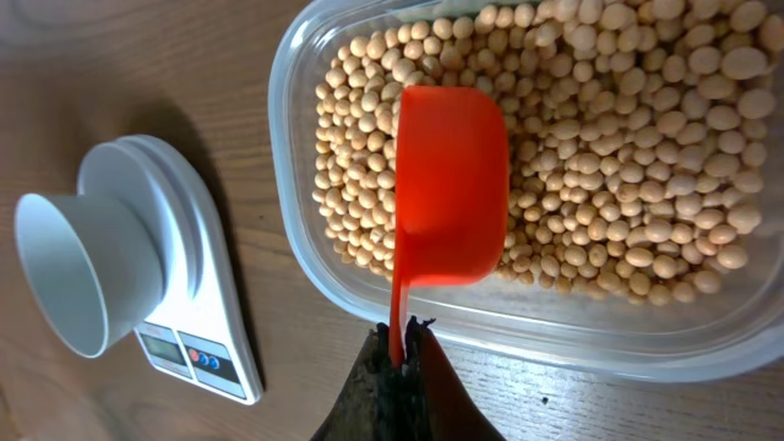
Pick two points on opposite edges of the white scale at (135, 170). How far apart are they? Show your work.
True span ≈ 22.2 cm
Edges: (121, 137), (227, 397)
Span in pixels = √((227 - 121)² + (397 - 137)²) = 281 px
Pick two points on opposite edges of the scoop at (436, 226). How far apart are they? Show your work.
True span ≈ 2.9 cm
Edges: (396, 225), (505, 229)
Span in pixels = √((505 - 396)² + (229 - 225)²) = 109 px
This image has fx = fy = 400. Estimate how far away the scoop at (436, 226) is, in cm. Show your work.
Depth = focal length · true span / span in pixels = 400 · 2.9 / 109 = 10.6 cm
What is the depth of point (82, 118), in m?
0.368
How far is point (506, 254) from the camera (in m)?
0.142
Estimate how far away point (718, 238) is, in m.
0.105
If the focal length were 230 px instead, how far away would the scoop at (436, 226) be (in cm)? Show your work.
Depth = focal length · true span / span in pixels = 230 · 2.9 / 109 = 6.1 cm
